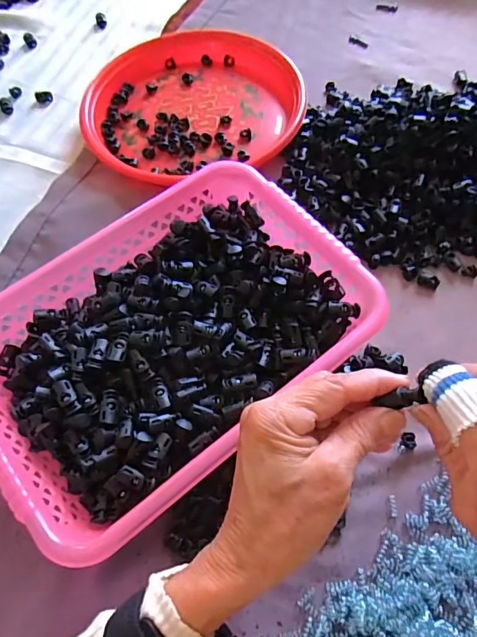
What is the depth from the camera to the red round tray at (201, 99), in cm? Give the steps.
Edge pixels: (80, 131), (303, 82)
Real size across the line of sight: about 27.8 cm
Apparent size = sqrt((303 - 80)^2 + (131 - 82)^2) = 228 px
Focal length: about 440 px
Depth = focal length * real size / apparent size = 440 * 27.8 / 228 = 53.6 cm
